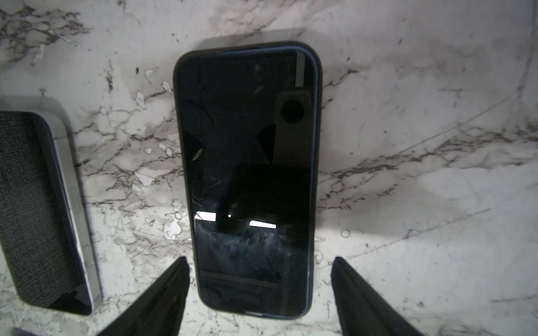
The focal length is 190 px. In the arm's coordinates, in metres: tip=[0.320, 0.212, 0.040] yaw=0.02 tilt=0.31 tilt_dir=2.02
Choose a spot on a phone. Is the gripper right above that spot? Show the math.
Phone: at (247, 92)
Spot straight below the gripper: (263, 244)
Gap right in the image ~ -0.008 m
Gap up in the image ~ 0.081 m
Image right, in the arm's axes = (cos(yaw), sin(yaw)) = (cos(0.02), sin(0.02)) = (1.000, 0.020)
Image up, in the arm's axes = (-sin(yaw), cos(yaw)) = (-0.020, 1.000)
Move = gap right * image right + gap up * image up = -0.008 * (1.000, 0.020) + 0.081 * (-0.020, 1.000) = (-0.010, 0.081) m
Target = tip + move = (0.320, 0.212) + (-0.010, 0.081) = (0.310, 0.293) m
Distance to move = sqrt((-0.010)**2 + 0.081**2) = 0.082 m
Lined up (within 0.02 m)? 0.082 >= 0.02, so no
